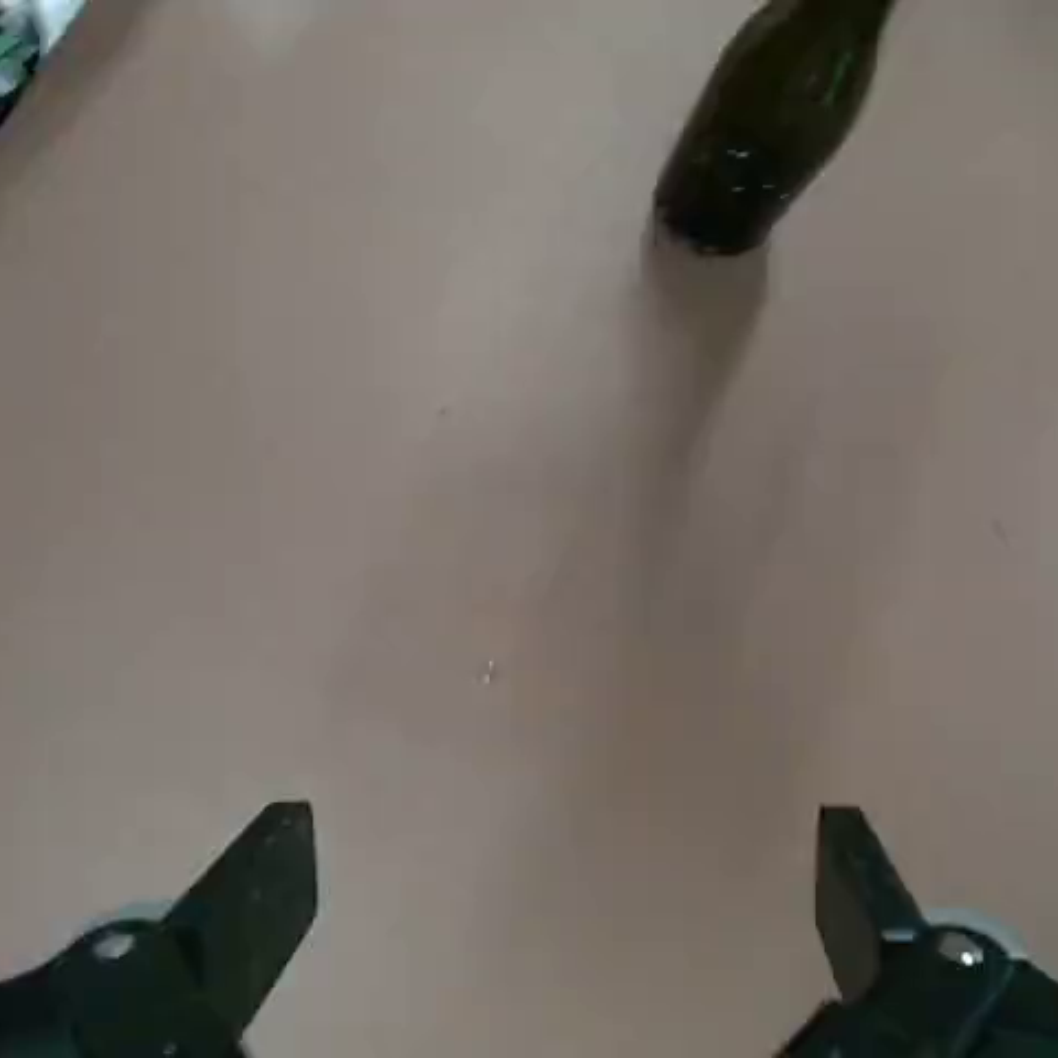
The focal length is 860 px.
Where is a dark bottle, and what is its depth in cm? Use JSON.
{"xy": [759, 135], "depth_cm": 47.0}
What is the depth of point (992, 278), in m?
0.646
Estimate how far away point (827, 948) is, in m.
0.130
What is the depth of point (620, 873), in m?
0.522
